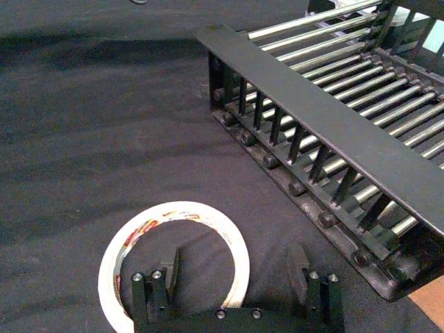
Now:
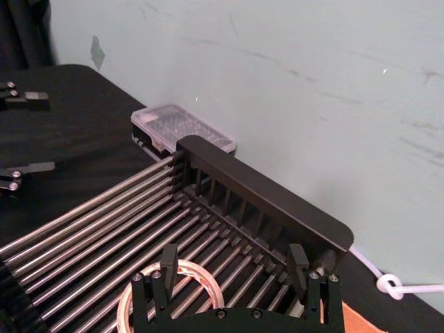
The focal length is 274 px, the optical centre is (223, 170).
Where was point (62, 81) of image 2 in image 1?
out of view
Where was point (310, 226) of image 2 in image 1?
out of view
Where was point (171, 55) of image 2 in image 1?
out of view
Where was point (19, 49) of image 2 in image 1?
out of view
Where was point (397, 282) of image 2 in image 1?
out of view
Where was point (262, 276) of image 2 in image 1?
out of view
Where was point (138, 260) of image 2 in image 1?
[337, 94]
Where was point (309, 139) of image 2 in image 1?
out of view
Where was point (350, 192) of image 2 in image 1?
out of view
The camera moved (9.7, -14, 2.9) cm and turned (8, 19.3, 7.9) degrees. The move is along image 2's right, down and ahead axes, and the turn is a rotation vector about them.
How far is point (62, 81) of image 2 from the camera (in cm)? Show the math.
Match in image 1: out of view, so can't triangulate
Depth by eye ≈ 60.6 cm
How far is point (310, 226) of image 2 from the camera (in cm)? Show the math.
Match in image 1: out of view, so can't triangulate
Depth by eye ≈ 25.3 cm
